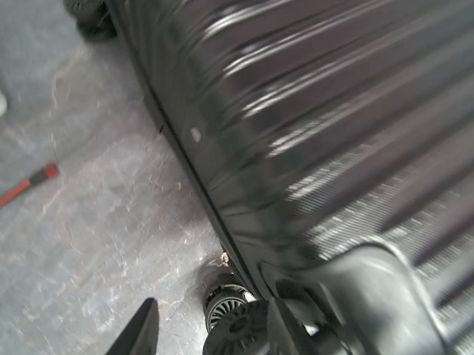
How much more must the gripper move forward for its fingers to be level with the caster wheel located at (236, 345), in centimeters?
1.1cm.
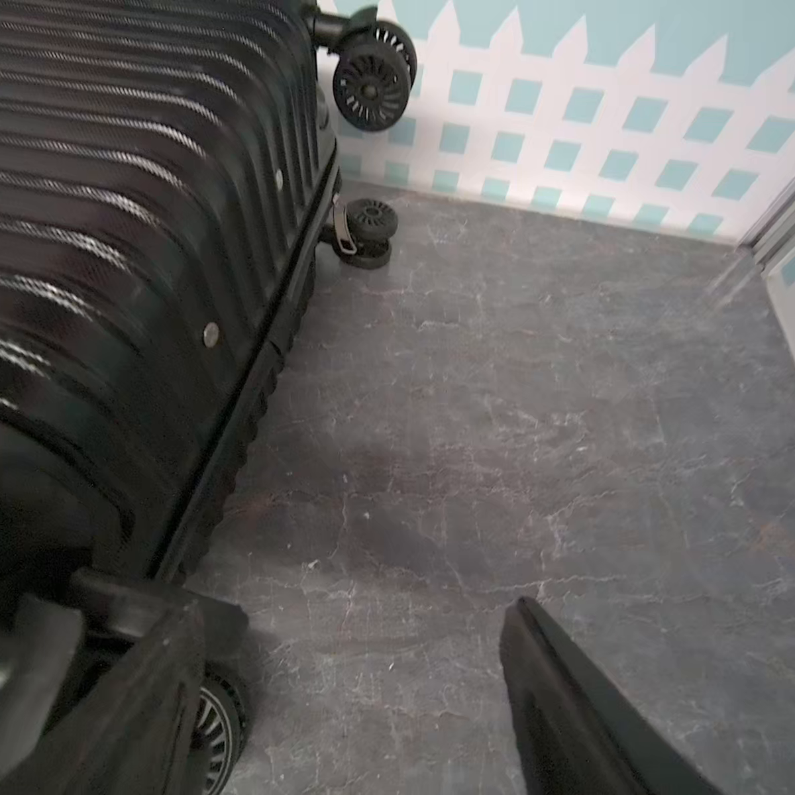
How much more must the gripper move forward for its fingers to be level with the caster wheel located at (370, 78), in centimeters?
36.8cm.
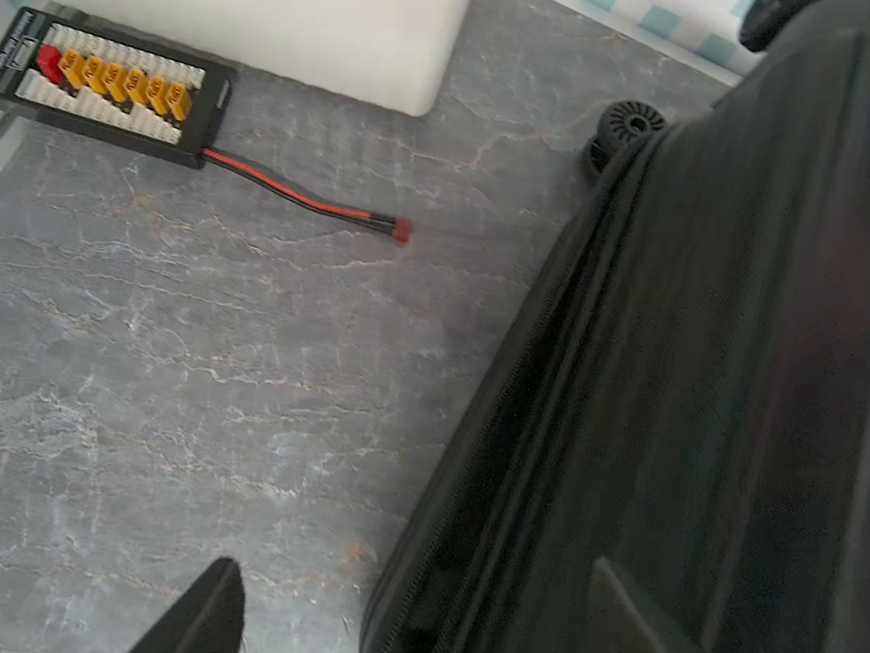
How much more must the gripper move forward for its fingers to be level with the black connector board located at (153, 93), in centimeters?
28.8cm.
